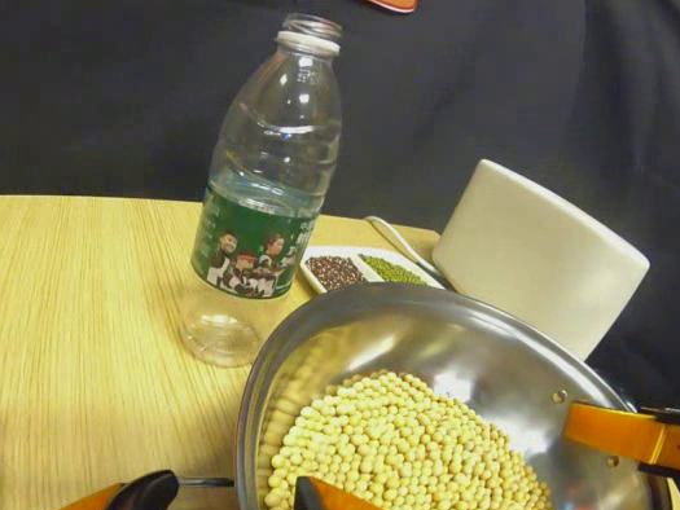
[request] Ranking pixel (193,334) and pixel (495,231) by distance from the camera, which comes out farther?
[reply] pixel (495,231)
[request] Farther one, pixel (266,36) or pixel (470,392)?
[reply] pixel (266,36)
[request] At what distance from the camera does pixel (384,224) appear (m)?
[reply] 0.588
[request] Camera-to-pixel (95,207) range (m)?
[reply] 0.381
